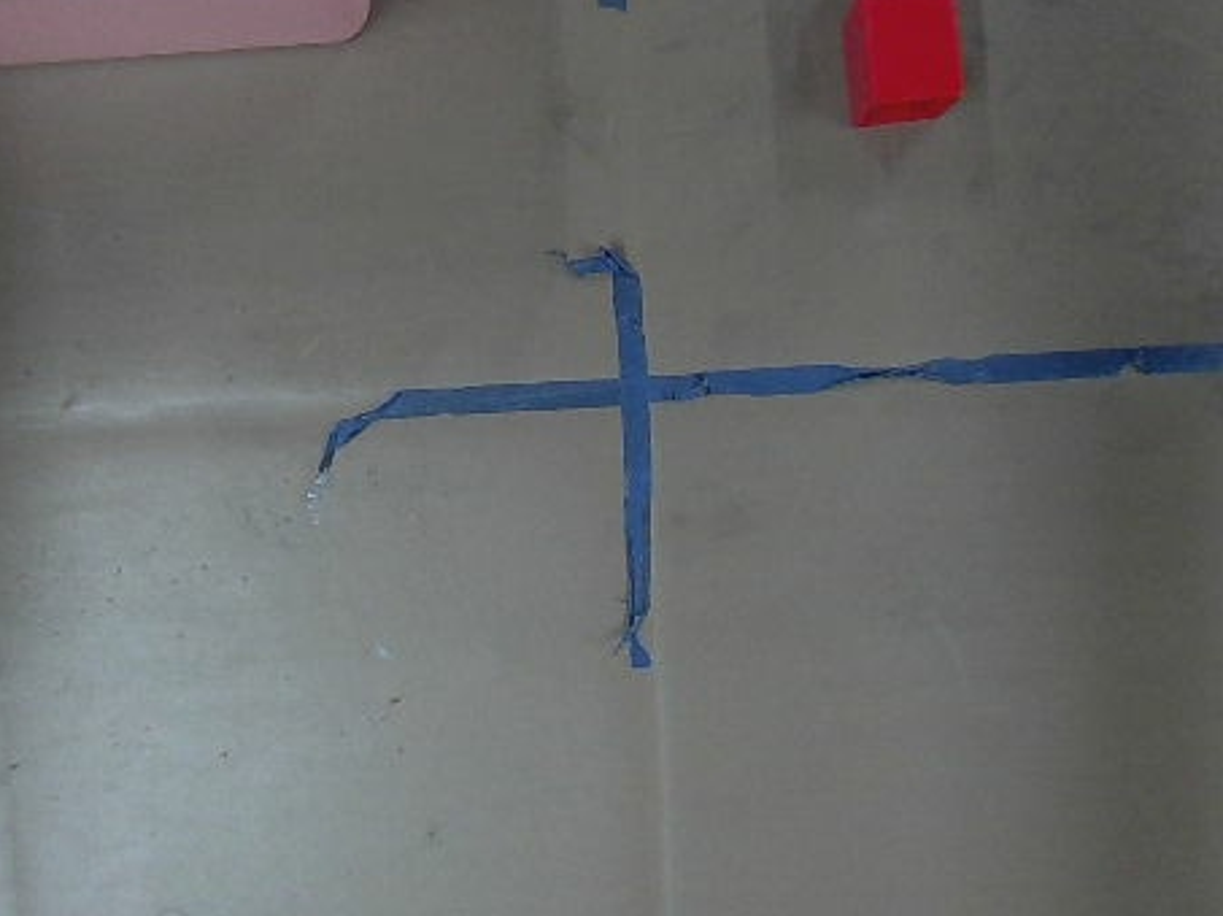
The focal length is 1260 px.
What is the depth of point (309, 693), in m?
0.471
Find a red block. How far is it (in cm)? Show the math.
Position in the image: (903, 22)
Edges: (847, 32), (957, 23)
Size in the image = sqrt((957 - 847)^2 + (32 - 23)^2) = 110 px
Actual size ≈ 3.5 cm
Distance = focal length * actual size / size in the image = 1260 * 3.5 / 110 = 40.1 cm
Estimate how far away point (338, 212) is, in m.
0.455
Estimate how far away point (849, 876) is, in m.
0.470
